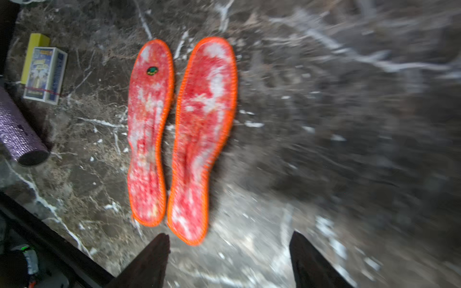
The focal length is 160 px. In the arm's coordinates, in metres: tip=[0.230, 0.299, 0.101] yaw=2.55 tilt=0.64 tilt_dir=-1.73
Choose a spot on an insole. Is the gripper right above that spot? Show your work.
Insole: pixel (207, 97)
Going straight down, the gripper lands at: (253, 206)
Gap right in the picture ≈ -0.052 m
Gap up in the picture ≈ 0.119 m
Picture right, in the arm's axes = (cos(yaw), sin(yaw)) = (cos(2.55), sin(2.55)) = (-0.830, 0.558)
Picture up, in the arm's axes = (-sin(yaw), cos(yaw)) = (-0.558, -0.830)
Move = gap right × picture right + gap up × picture up = -0.052 × (-0.830, 0.558) + 0.119 × (-0.558, -0.830) = (-0.023, -0.128) m
New position = tip + move = (0.230, 0.299) + (-0.023, -0.128) = (0.207, 0.171) m
Distance to move = √((-0.023)² + (-0.128)²) = 0.130 m
Lined up (within 0.02 m)? 0.130 ≥ 0.02, so no
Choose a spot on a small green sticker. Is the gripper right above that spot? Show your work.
Small green sticker: pixel (152, 70)
Going straight down, the gripper lands at: (253, 206)
Gap right in the picture ≈ -0.131 m
Gap up in the picture ≈ 0.163 m
Picture right, in the arm's axes = (cos(yaw), sin(yaw)) = (cos(2.55), sin(2.55)) = (-0.830, 0.558)
Picture up, in the arm's axes = (-sin(yaw), cos(yaw)) = (-0.558, -0.830)
Move = gap right × picture right + gap up × picture up = -0.131 × (-0.830, 0.558) + 0.163 × (-0.558, -0.830) = (0.018, -0.208) m
New position = tip + move = (0.230, 0.299) + (0.018, -0.208) = (0.248, 0.091) m
Distance to move = √(0.018² + (-0.208)²) = 0.209 m
Lined up (within 0.02 m)? 0.209 ≥ 0.02, so no
